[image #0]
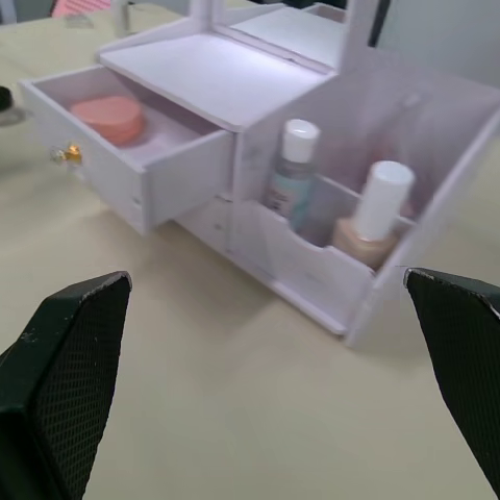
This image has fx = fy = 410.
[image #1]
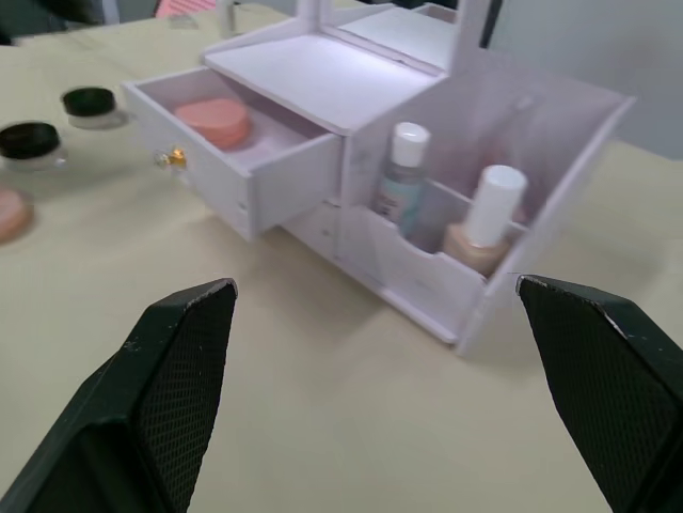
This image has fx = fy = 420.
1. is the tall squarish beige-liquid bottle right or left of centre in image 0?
Right.
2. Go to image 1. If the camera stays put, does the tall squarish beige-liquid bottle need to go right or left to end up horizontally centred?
Left.
